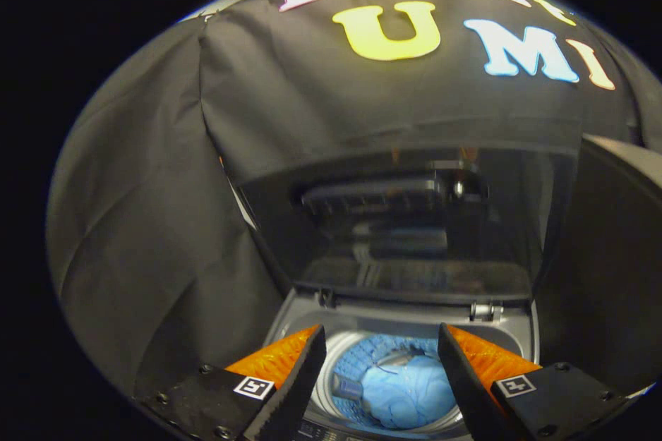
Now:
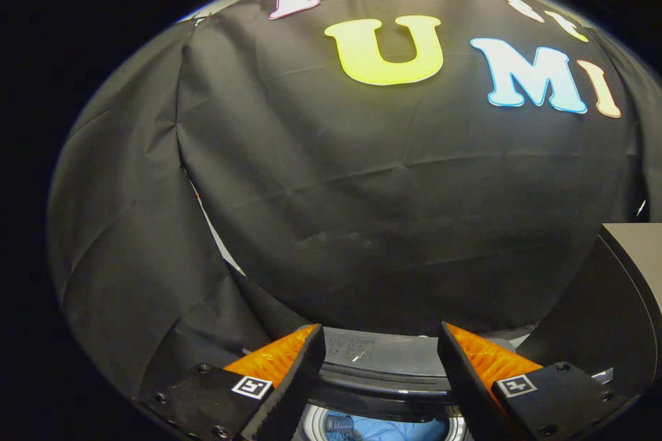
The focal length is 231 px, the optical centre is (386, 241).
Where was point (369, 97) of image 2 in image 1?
[376, 70]
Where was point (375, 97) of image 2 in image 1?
[381, 70]
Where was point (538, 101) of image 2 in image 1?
[531, 71]
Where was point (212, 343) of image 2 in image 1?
[225, 302]
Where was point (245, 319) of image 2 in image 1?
[259, 276]
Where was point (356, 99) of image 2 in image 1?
[365, 72]
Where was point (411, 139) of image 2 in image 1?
[416, 103]
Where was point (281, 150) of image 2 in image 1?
[299, 116]
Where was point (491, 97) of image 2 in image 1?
[487, 67]
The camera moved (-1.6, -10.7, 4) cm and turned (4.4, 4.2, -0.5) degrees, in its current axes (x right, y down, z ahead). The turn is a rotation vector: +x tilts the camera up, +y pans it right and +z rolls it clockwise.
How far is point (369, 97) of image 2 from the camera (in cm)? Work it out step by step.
Same point in image 1: (376, 70)
Lens distortion: too large to triangulate
Estimated depth ≈ 49.6 cm
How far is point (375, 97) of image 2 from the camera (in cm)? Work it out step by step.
Same point in image 1: (381, 70)
Lens distortion: too large to triangulate
Estimated depth ≈ 49.7 cm
